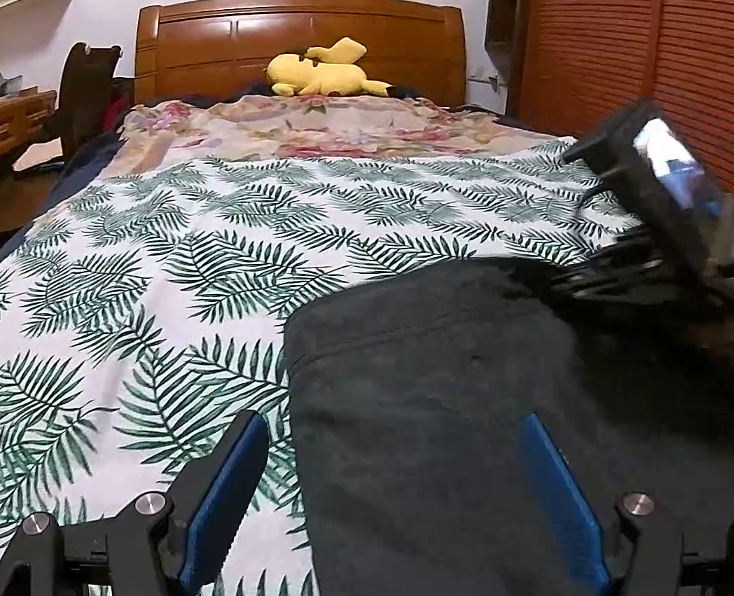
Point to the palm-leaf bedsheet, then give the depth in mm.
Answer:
(160,274), 420 mm

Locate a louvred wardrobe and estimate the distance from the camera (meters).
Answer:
(720, 47), 0.659 meters

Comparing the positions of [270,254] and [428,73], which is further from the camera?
[428,73]

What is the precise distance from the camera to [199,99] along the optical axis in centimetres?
139.9

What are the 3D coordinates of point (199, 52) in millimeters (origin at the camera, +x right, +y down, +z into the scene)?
(-677, -971, 1434)

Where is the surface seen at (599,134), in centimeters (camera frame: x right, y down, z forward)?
(8.7, -6.3, 14.0)

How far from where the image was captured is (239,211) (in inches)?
21.87

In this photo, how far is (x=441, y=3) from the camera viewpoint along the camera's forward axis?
5.439 ft

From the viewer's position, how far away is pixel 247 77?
1.51 meters

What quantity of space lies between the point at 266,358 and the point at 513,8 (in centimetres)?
197.0

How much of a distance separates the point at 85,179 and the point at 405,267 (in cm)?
78.9

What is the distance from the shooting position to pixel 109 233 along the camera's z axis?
536mm

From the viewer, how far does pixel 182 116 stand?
1.26m

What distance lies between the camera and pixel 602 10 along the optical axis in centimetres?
102.2

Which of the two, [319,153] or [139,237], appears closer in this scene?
[139,237]

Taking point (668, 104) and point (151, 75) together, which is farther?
point (151, 75)

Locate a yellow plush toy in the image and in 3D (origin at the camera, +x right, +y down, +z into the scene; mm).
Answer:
[319, 77], at (-182, -807, 1442)

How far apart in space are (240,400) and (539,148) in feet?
3.09

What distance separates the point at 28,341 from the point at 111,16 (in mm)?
1748

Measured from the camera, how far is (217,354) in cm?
32.1

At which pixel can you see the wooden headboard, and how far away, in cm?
[300, 36], 151.3 cm

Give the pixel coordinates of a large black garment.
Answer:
(475, 372)
